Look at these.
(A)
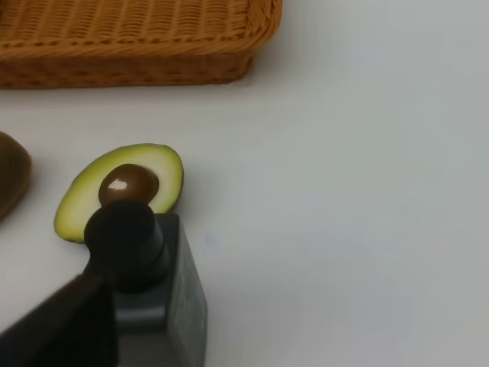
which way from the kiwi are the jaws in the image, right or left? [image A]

right

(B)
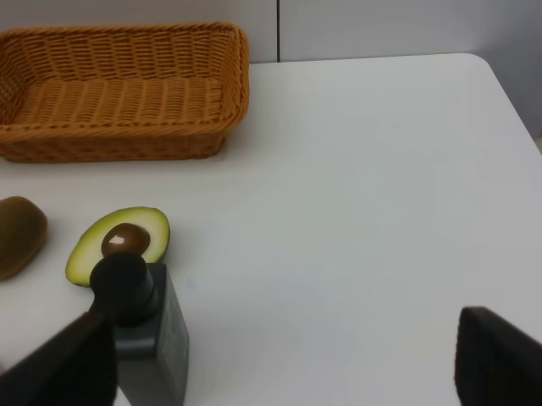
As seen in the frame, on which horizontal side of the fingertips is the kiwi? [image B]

left

